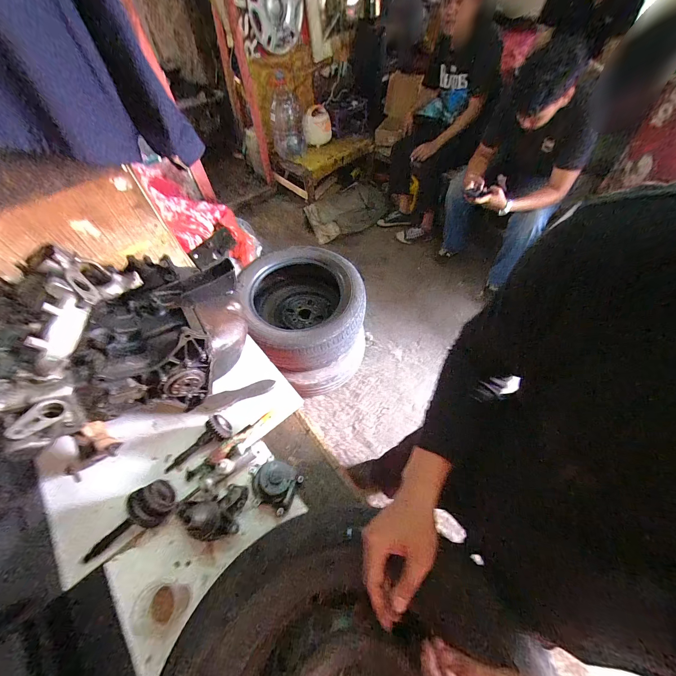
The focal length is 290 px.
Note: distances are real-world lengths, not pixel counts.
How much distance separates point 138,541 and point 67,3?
96.3cm

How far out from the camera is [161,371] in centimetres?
57.8

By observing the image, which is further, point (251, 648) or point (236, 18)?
point (236, 18)

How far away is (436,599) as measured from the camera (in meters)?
0.422

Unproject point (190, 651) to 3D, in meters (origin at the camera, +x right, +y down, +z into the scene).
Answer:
(-0.190, 0.406, 0.372)

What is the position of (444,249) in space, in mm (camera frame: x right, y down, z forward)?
(735, -608, 1982)

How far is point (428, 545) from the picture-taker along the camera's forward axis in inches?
13.56

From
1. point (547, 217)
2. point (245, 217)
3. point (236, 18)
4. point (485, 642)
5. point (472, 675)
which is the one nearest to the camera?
point (472, 675)

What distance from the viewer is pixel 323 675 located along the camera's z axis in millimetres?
402

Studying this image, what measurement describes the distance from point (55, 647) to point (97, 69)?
103.3 cm

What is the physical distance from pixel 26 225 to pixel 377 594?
0.974m

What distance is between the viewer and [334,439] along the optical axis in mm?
1321

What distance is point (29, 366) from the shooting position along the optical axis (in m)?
0.470

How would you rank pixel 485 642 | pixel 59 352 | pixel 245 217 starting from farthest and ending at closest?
pixel 245 217 > pixel 59 352 > pixel 485 642

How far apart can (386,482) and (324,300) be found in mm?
824

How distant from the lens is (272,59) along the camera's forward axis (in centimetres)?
162.5

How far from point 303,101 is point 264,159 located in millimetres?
481

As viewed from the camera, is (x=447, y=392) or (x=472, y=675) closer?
(x=472, y=675)

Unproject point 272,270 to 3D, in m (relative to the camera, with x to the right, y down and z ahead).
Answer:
(-0.285, -0.298, 1.261)

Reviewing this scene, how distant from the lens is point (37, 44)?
0.484 m

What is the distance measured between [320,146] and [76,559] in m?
2.387

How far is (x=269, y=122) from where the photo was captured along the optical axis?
1888mm

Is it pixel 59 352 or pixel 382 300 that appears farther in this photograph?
pixel 382 300
